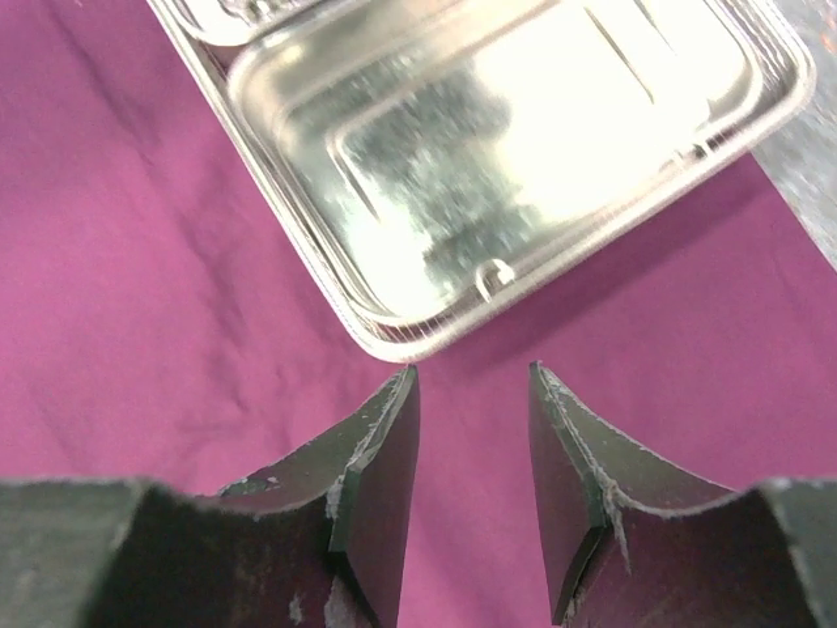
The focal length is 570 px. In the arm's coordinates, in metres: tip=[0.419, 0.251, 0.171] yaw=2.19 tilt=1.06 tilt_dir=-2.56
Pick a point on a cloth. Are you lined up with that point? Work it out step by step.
Cloth: pixel (144, 352)
Spot straight below the gripper: (457, 396)
Gap right in the image ≈ -0.168 m
Gap up in the image ≈ 0.023 m
Image right, in the arm's axes = (cos(yaw), sin(yaw)) = (cos(2.19), sin(2.19)) = (-0.580, 0.814)
Image up, in the arm's axes = (-sin(yaw), cos(yaw)) = (-0.814, -0.580)
Move = gap right × image right + gap up × image up = -0.168 × (-0.580, 0.814) + 0.023 × (-0.814, -0.580) = (0.079, -0.150) m
New position = tip + move = (0.419, 0.251) + (0.079, -0.150) = (0.498, 0.101) m
Length of the move = √(0.079² + (-0.150)²) = 0.170 m
Lined up (within 0.02 m)? 0.170 ≥ 0.02, so no
